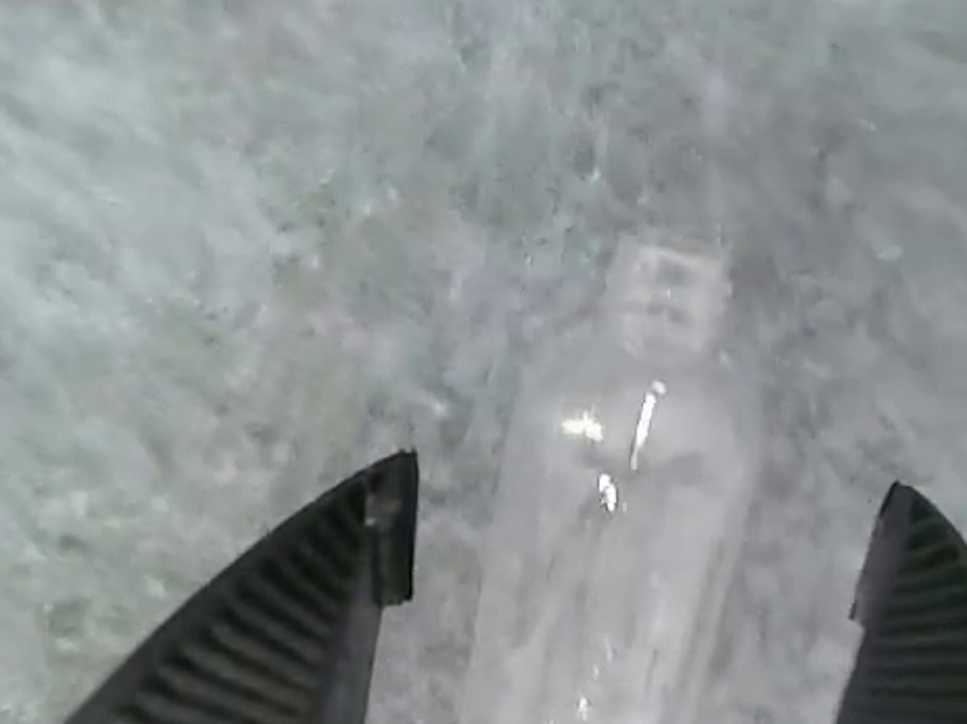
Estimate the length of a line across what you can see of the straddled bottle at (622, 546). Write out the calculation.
Physical size ≈ 5.0 cm
Endpoints: (494, 524), (730, 565)
Size in pixels = √((730 − 494)² + (565 − 524)²) = 240 px
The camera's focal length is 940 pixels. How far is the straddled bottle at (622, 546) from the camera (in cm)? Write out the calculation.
Distance = focal length × physical size / size in pixels = 940 × 5.0 / 240 = 19.6 cm
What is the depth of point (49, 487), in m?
0.182
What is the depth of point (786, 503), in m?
0.191
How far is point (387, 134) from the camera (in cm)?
16.4
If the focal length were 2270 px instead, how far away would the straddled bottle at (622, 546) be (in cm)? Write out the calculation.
Distance = focal length × physical size / size in pixels = 2270 × 5.0 / 240 = 47.3 cm
